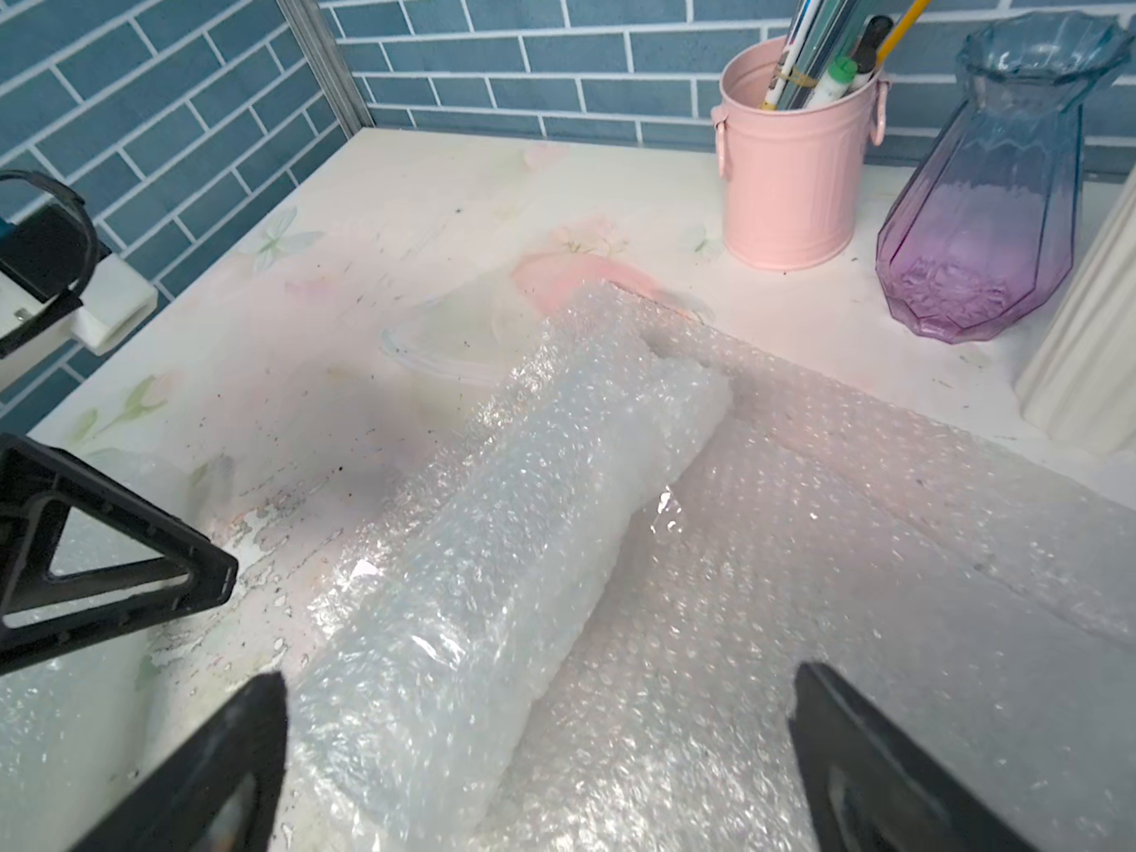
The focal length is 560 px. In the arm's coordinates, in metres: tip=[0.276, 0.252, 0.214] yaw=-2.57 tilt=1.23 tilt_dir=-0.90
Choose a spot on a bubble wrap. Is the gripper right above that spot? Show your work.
Bubble wrap: at (420, 691)
Where the gripper would land: (653, 839)
Error right in the picture ≈ -0.074 m
Error up in the picture ≈ 0.036 m
Picture right, in the arm's axes = (cos(yaw), sin(yaw)) = (cos(-2.57), sin(-2.57)) = (-0.841, -0.541)
Picture up, in the arm's axes = (-sin(yaw), cos(yaw)) = (0.541, -0.841)
Move = error right × picture right + error up × picture up = -0.074 × (-0.841, -0.541) + 0.036 × (0.541, -0.841) = (0.082, 0.010) m
Goal = tip + move = (0.276, 0.252) + (0.082, 0.010) = (0.358, 0.262) m
Length of the move = √(0.082² + 0.010²) = 0.083 m
Lined up (within 0.02 m)? 0.083 ≥ 0.02, so no
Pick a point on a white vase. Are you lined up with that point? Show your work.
White vase: at (1112, 393)
Where the gripper would land: (653, 839)
Error right in the picture ≈ 0.234 m
Error up in the picture ≈ 0.142 m
Picture right, in the arm's axes = (cos(yaw), sin(yaw)) = (cos(-2.57), sin(-2.57)) = (-0.841, -0.541)
Picture up, in the arm's axes = (-sin(yaw), cos(yaw)) = (0.541, -0.841)
Move = error right × picture right + error up × picture up = 0.234 × (-0.841, -0.541) + 0.142 × (0.541, -0.841) = (-0.120, -0.246) m
Goal = tip + move = (0.276, 0.252) + (-0.120, -0.246) = (0.156, 0.006) m
Length of the move = √((-0.120)² + (-0.246)²) = 0.274 m
Lined up (within 0.02 m)? 0.274 ≥ 0.02, so no
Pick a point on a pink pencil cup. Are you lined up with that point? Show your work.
Pink pencil cup: at (791, 158)
Where the gripper would land: (653, 839)
Error right in the picture ≈ 0.140 m
Error up in the picture ≈ 0.300 m
Picture right, in the arm's axes = (cos(yaw), sin(yaw)) = (cos(-2.57), sin(-2.57)) = (-0.841, -0.541)
Picture up, in the arm's axes = (-sin(yaw), cos(yaw)) = (0.541, -0.841)
Move = error right × picture right + error up × picture up = 0.140 × (-0.841, -0.541) + 0.300 × (0.541, -0.841) = (0.045, -0.328) m
Goal = tip + move = (0.276, 0.252) + (0.045, -0.328) = (0.321, -0.076) m
Length of the move = √(0.045² + (-0.328)²) = 0.331 m
Lined up (within 0.02 m)? 0.331 ≥ 0.02, so no
